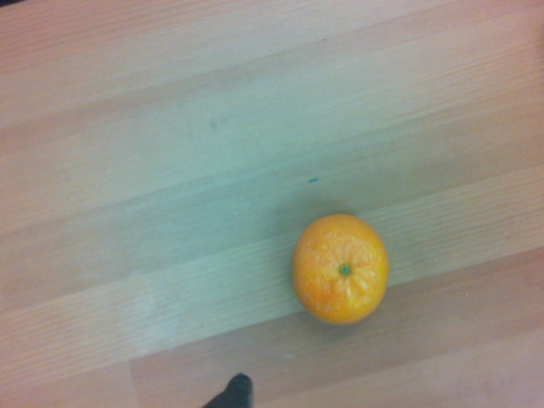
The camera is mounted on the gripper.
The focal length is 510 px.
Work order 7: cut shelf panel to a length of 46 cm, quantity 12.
Give the 3D distance separating point (36,151) and the tangerine near (340,269). (in centimetres) Tell me briefly.
Answer:
Roughly 18.6 cm.
Say which is more distant from the camera: point (246,77) or point (314,266). Answer in a sentence.
Answer:
Point (246,77) is the farther one.
I want to know how far point (61,249) is from the camera. (in centimetres) Tell me briefly.
Answer:
Maybe 29.6 cm.
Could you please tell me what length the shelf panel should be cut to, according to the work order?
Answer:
46 cm
please estimate depth for the tangerine near (340,269)
(in centimetres) Answer in a sentence.
Answer:
It's 25.2 cm away.
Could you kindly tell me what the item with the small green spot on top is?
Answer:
It looks like a tangerine or a similar citrus fruit.
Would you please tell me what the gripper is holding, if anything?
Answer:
Nothing at the moment.
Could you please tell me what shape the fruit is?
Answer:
The fruit is round and slightly flattened.
